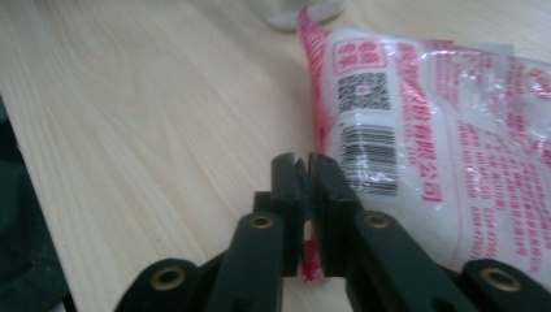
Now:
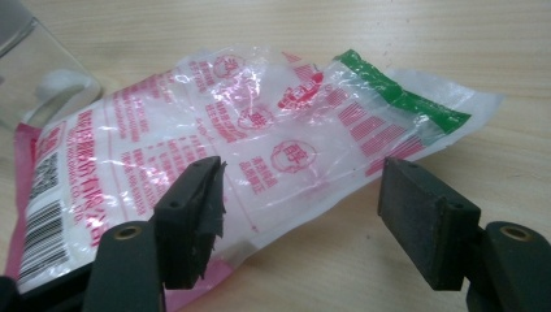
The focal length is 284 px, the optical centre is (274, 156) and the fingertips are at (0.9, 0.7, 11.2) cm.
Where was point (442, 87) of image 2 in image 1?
out of view
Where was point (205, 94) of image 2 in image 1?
[511, 99]
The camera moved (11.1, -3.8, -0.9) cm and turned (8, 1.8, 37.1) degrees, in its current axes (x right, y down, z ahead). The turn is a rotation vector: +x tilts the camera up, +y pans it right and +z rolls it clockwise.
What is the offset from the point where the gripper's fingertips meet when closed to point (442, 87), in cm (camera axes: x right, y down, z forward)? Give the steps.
In image 1: out of view, so can't triangulate
Depth ≈ 12.1 cm
Right of the camera = (x − centre x) × depth / focal length = (442 − 274) × 12.1 / 284 = 7.2 cm
Down from the camera = (y − centre y) × depth / focal length = (87 − 156) × 12.1 / 284 = -2.9 cm
Offset = (right, down, depth) − fingertips = (7.2, -2.9, 12.1) − (0.9, 0.7, 11.2) = (6.3, -3.6, 0.9) cm
Between the fingers? no
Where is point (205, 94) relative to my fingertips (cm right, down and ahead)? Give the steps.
In image 1: (511, 99)
Lens distortion: small
Without the rotation = (511, 99) rotated by (-8, -1.8, -37.1) degrees = (422, 19)
Disparity in x = 422 − 205 = 217 px
Pixels from centre = 422 − 274 = 148 px
Depth = (focal length × move right − pixels from centre × move ahead) / disparity = (284 × 11.1 − 148 × (-0.9)) / 217 = (3152.4 − (-133.2)) / 217 = 3285.6 / 217 = 15.1 cm
Right of the camera = (x − centre x) × depth / focal length = (205 − 274) × 15.1 / 284 = -3.7 cm
Down from the camera = (y − centre y) × depth / focal length = (94 − 156) × 15.1 / 284 = -3.3 cm
Offset = (right, down, depth) − fingertips = (-3.7, -3.3, 15.1) − (0.9, 0.7, 11.2) = (-4.6, -4.0, 3.9) cm
Between the fingers? no
